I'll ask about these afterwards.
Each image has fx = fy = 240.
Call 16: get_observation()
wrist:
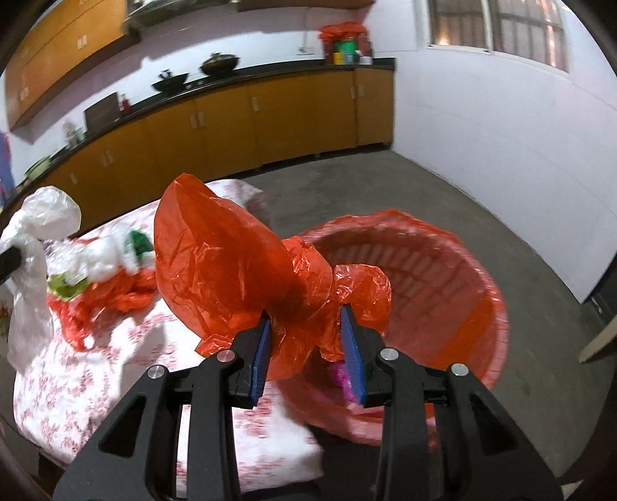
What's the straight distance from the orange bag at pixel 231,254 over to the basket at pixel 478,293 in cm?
The 3D distance between the orange bag at pixel 231,254 and the basket at pixel 478,293 comes to 28.0 cm.
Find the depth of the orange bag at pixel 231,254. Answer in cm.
The image puts the orange bag at pixel 231,254 at a depth of 9.2 cm.
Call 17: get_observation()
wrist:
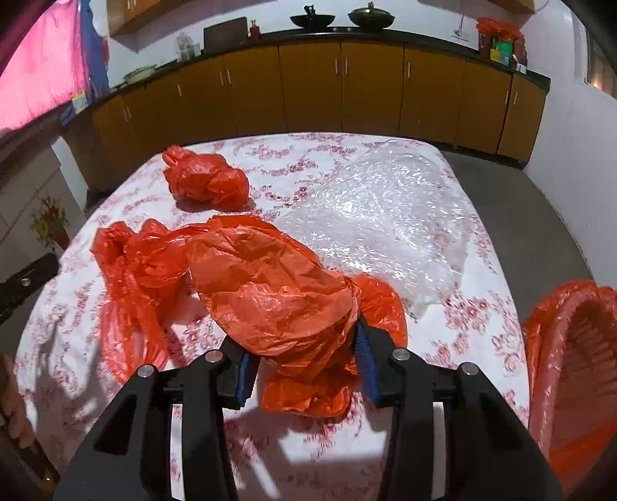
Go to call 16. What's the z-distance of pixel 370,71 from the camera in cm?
The estimated depth of pixel 370,71 from the camera is 139.5 cm.
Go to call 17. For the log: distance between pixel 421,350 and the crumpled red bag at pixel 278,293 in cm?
The vector from pixel 421,350 to the crumpled red bag at pixel 278,293 has a length of 10.1 cm.
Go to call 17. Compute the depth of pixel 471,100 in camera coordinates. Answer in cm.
Pixel 471,100 lies at roughly 102.7 cm from the camera.
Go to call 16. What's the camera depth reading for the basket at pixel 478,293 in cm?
The scene depth at the basket at pixel 478,293 is 23.1 cm.
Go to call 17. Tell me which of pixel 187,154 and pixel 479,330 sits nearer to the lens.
Out of pixel 187,154 and pixel 479,330, closest to the camera is pixel 479,330.
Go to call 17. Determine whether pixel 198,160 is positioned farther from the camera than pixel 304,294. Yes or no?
yes
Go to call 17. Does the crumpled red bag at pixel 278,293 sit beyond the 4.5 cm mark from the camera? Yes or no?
yes
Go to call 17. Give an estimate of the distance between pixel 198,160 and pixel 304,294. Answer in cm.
Going straight from pixel 198,160 to pixel 304,294 covers 21.7 cm.
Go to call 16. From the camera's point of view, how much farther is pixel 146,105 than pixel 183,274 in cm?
The additional distance from the camera to pixel 146,105, beyond pixel 183,274, is 130.4 cm.
